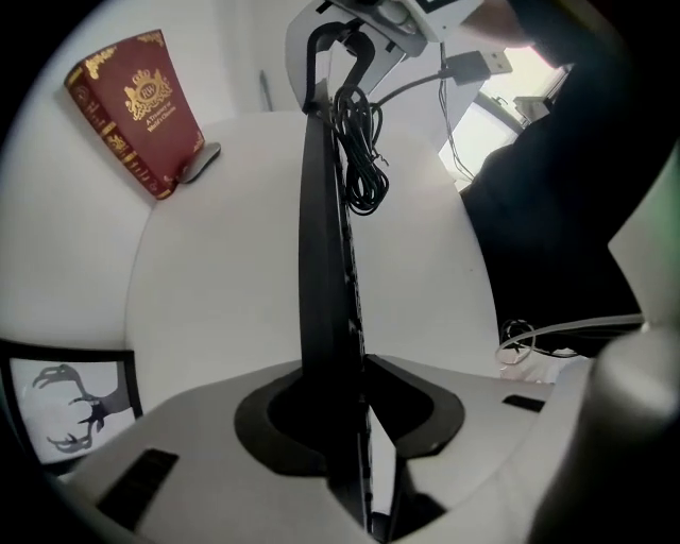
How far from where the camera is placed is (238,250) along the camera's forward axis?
18.5 cm

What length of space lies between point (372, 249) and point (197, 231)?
0.833 ft

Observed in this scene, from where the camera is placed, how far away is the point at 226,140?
0.246m

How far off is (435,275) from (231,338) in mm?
274

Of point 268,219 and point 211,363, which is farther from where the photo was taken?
point 268,219

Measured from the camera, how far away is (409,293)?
19.6 centimetres

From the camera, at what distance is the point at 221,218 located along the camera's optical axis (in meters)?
0.194

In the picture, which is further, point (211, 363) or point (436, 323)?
point (436, 323)

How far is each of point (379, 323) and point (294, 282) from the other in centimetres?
11.1

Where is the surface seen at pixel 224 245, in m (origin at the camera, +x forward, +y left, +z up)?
(0.184, 0.153, 0.035)

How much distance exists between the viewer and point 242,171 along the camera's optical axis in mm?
222

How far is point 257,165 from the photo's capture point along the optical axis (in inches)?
9.04

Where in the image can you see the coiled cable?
(362, 159)

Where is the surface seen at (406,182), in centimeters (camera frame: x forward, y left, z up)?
(25.9, -12.0, 16.6)

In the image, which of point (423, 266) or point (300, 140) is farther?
point (300, 140)

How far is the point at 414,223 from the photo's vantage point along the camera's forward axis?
0.758 ft

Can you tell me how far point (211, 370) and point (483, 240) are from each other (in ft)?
1.500

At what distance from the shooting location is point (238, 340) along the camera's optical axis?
156 millimetres
